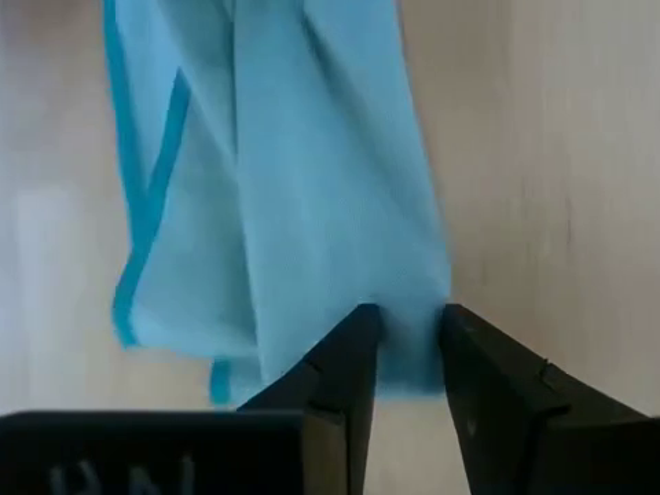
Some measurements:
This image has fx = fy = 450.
[request] Shift needed to aim at the blue towel at x=288, y=233, excluding any forward motion?
[a] right 0.03 m, then up 0.02 m
[b] left 0.03 m, then up 0.02 m
[reply] [b]
[request] Determine if the end effector, advanced 0.05 m along its pointing direction, would still be short of the blue towel at x=288, y=233.
[a] No
[b] Yes
[reply] [a]
